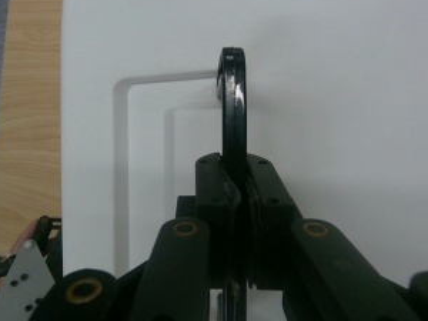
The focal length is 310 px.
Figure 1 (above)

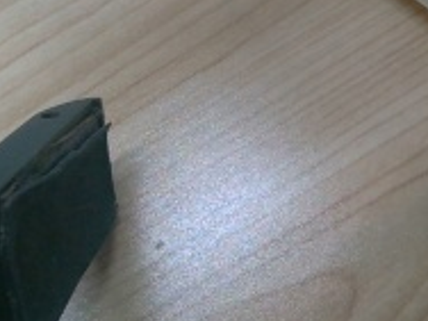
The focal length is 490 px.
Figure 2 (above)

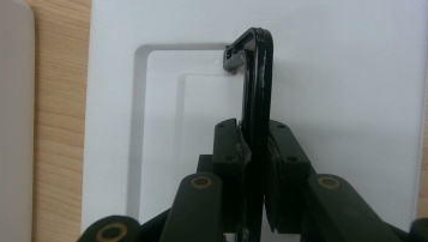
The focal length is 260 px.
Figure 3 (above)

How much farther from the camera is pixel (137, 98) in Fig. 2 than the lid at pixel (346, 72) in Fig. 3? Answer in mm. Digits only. 37
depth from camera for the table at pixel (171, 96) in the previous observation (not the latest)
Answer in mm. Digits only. 152
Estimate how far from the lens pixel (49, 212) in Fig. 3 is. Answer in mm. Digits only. 204
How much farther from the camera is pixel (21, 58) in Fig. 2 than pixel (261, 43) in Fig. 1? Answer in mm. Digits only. 45
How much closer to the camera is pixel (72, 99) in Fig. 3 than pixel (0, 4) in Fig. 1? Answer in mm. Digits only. 856
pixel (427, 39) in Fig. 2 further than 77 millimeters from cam yes
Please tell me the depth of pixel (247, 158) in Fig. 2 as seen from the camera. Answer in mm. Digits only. 143
